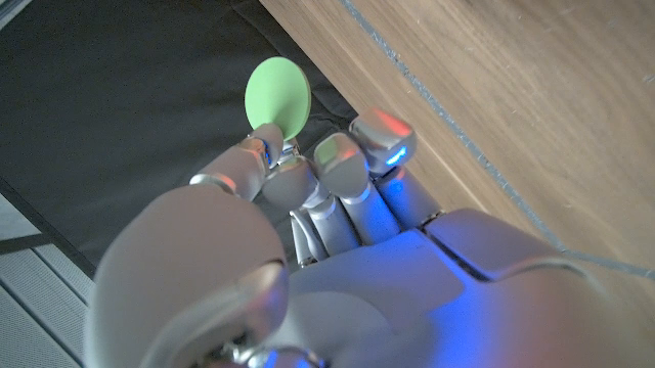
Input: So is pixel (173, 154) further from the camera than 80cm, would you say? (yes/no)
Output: No
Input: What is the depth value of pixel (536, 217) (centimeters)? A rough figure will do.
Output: Depth: 34cm.
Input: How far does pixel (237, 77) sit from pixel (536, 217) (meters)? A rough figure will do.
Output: Roughly 0.69m in a straight line.
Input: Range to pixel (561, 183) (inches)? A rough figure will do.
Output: 11in or so.
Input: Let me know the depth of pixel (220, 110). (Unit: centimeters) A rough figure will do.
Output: I'd say 62cm.
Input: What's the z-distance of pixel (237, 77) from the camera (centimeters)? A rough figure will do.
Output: 61cm or so.
